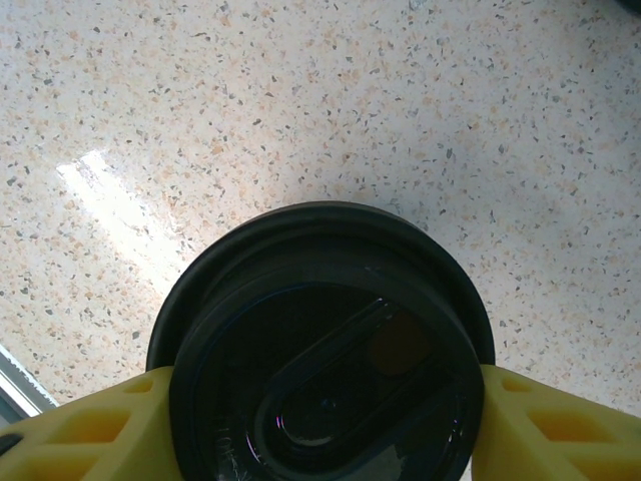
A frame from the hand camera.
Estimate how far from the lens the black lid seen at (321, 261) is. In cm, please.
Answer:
About 7.9 cm.
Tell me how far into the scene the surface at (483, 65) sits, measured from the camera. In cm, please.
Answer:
About 18.9 cm.
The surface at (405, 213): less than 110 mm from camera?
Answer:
No.
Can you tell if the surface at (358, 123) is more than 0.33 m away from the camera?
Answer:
No.
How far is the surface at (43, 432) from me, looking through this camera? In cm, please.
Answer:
About 6.6 cm.
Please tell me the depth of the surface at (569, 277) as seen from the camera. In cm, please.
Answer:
About 20.9 cm.
